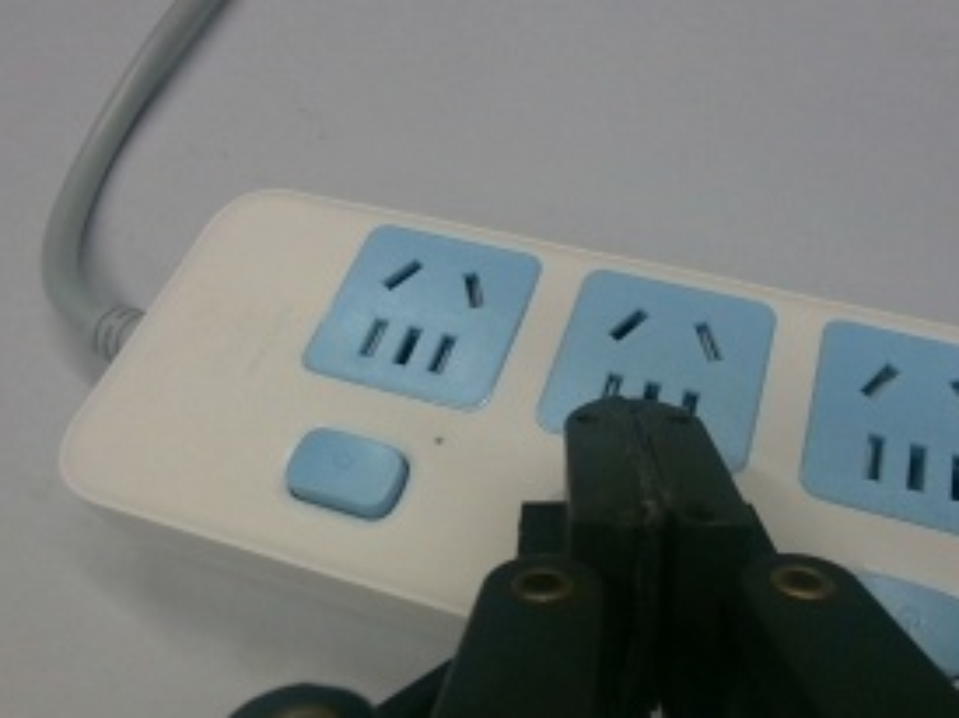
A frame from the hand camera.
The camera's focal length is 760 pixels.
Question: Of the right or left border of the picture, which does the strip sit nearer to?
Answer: left

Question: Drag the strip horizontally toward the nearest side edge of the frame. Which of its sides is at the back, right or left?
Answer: right

